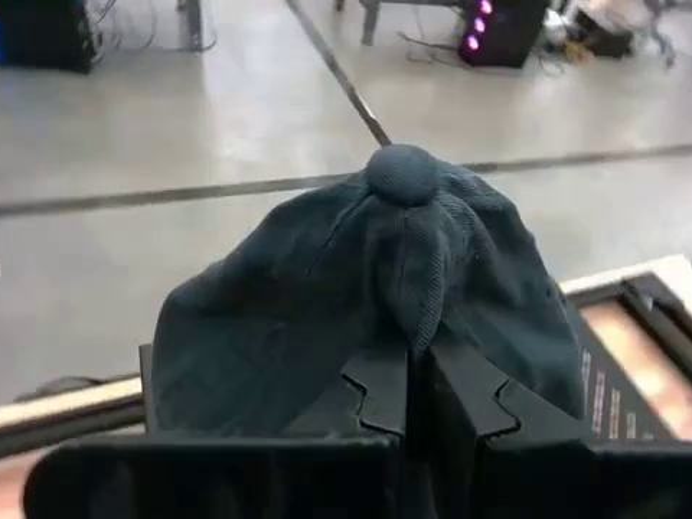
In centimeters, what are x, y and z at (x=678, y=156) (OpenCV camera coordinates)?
(209.2, -64.9, 284.1)

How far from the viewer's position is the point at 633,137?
2905 mm

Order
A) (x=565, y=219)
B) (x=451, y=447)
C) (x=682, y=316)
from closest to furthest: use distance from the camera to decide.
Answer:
(x=451, y=447), (x=682, y=316), (x=565, y=219)

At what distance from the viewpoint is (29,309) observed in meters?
1.412

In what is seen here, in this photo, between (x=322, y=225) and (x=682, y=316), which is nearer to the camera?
(x=322, y=225)

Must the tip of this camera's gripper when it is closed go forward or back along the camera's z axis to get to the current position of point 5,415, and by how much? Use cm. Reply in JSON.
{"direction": "forward", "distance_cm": 27.9}

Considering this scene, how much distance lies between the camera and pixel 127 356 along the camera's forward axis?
1.347 meters

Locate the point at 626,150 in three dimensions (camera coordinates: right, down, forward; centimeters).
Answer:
(170.3, -66.1, 275.8)

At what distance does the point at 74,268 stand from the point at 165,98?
44.13 inches

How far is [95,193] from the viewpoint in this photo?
5.859ft

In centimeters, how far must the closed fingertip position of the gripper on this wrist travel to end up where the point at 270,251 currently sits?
4.2

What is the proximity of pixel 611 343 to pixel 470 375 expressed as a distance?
0.582 metres

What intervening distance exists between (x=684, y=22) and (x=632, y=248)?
3.264 metres

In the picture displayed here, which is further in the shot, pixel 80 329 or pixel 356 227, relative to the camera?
pixel 80 329

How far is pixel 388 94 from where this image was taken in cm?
272.8

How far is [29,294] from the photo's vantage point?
1.447 metres

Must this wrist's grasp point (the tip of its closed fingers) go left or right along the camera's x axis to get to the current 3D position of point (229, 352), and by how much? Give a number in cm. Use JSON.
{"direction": "left", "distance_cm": 4.6}

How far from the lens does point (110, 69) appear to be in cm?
239.9

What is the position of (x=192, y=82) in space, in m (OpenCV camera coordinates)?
(-0.796, -0.919, 2.456)

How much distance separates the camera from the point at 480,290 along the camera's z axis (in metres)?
0.114

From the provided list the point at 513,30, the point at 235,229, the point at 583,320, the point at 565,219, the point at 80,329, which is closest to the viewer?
the point at 583,320

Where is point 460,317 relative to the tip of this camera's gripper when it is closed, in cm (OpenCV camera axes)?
(1.4, -0.6, 0.2)

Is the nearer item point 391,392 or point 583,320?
point 391,392

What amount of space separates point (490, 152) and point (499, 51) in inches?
42.19

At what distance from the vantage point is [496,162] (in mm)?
2424

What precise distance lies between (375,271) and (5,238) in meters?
1.863

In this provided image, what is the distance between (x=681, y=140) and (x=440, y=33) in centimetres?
177.9
